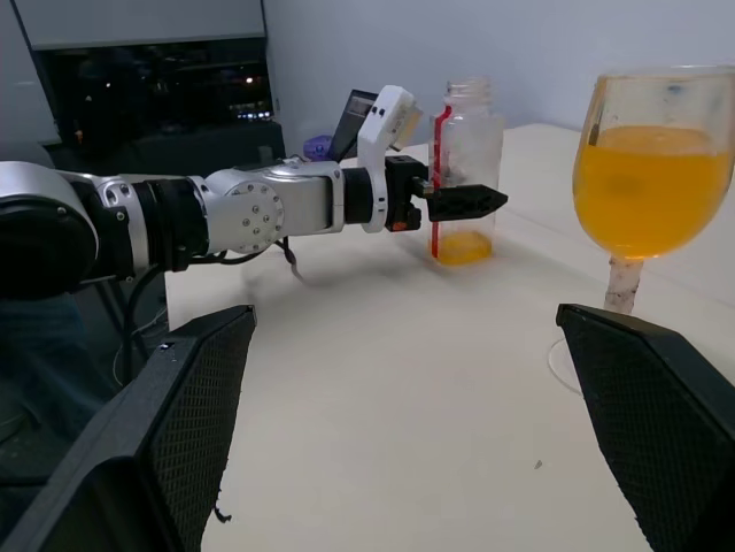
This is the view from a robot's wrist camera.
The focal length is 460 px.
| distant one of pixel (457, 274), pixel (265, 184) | Pixel (457, 274) |
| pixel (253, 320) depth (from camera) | 100 mm |
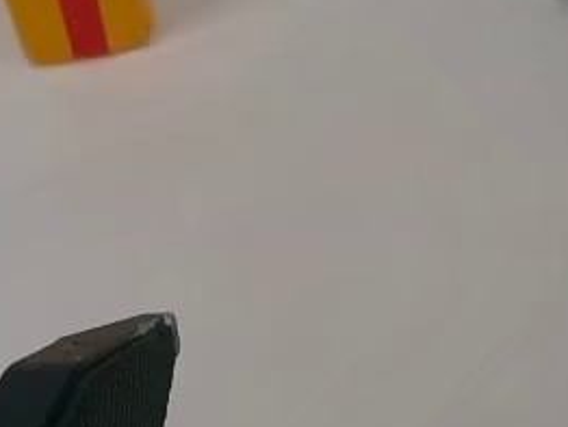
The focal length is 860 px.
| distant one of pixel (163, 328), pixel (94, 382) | Pixel (163, 328) |
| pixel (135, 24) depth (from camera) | 293 mm |
